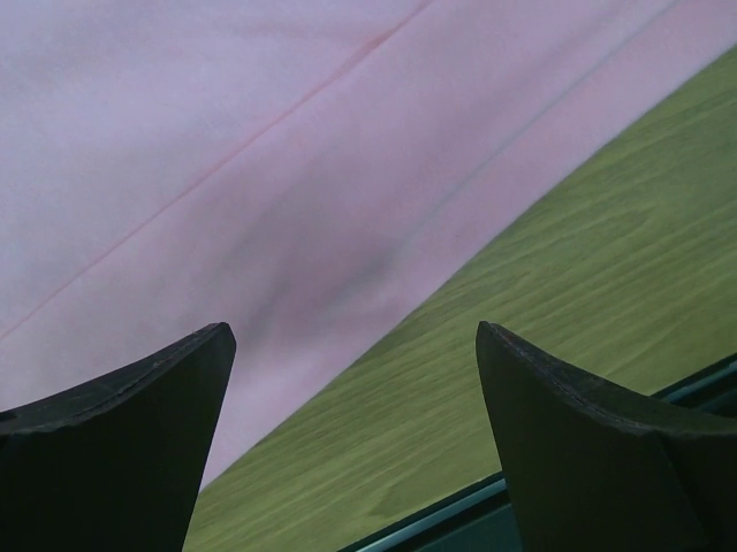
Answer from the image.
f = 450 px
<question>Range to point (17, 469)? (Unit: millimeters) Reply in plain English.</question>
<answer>The depth of point (17, 469) is 61 mm.</answer>
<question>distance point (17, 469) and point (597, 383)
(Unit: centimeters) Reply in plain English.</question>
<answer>Between point (17, 469) and point (597, 383), the distance is 10.0 cm.</answer>
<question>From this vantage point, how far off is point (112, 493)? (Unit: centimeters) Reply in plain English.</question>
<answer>Relative to the camera, point (112, 493) sits at a depth of 8.2 cm.</answer>
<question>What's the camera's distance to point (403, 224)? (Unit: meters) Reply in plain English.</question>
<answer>Relative to the camera, point (403, 224) sits at a depth of 0.190 m.</answer>
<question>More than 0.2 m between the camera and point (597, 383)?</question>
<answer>No</answer>
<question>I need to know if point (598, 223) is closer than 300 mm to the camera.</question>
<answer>Yes</answer>
